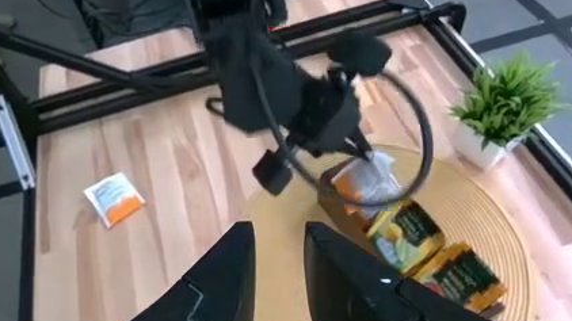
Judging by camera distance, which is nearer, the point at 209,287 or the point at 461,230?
the point at 209,287

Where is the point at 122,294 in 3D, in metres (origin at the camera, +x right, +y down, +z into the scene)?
(-0.217, 0.178, 0.563)

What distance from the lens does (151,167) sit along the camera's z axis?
685mm

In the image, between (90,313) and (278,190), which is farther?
(90,313)

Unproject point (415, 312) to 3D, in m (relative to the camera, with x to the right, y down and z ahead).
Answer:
(0.019, 0.022, 0.066)

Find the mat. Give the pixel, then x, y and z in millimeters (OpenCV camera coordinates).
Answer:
(492, 248), at (257, 111, 574)

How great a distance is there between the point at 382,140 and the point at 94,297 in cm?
47.1

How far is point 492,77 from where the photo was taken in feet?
1.852

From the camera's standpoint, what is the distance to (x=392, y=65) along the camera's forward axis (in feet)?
2.560

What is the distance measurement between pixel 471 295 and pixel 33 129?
0.706 meters

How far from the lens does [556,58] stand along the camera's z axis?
1934mm

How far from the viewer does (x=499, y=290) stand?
0.467m

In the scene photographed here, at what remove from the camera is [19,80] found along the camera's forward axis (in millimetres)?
852

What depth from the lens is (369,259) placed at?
3.40 inches

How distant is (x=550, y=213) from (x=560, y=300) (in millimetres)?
116

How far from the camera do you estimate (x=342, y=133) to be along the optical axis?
0.401 metres

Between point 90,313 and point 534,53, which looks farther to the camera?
point 534,53

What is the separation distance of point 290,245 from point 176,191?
0.194m
